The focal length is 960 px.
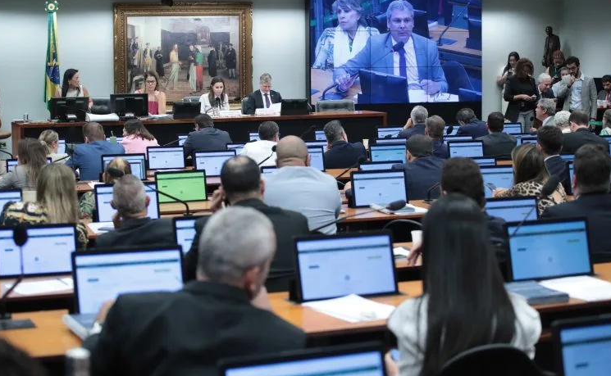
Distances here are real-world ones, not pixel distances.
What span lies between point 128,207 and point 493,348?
2.66 meters

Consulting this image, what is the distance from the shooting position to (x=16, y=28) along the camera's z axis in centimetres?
1645

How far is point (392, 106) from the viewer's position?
17.9m

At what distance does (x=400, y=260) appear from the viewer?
16.4 ft

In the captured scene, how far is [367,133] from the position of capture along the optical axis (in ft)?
48.1

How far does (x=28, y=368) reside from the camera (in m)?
1.22

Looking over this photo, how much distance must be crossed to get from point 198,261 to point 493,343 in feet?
2.72

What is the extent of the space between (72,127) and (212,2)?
498 centimetres

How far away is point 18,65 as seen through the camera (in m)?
16.5

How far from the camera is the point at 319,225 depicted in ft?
18.9

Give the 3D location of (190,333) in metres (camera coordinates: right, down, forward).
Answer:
(-0.29, 0.37, 2.41)

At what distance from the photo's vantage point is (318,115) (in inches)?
561

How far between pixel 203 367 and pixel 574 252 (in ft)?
8.39

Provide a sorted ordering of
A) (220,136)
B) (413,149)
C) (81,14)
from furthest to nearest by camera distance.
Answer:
(81,14), (220,136), (413,149)

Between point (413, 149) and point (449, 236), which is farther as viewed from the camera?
point (413, 149)

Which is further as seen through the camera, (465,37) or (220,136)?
(465,37)

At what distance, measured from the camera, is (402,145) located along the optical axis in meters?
10.2

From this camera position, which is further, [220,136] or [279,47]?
[279,47]

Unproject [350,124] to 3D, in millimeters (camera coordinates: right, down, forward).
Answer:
(682, -954, 14517)

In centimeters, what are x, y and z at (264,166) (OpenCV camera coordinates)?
(-34, -18, 808)

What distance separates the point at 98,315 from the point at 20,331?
39 centimetres

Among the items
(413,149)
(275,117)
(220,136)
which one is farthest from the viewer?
(275,117)

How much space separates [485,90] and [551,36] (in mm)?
1687
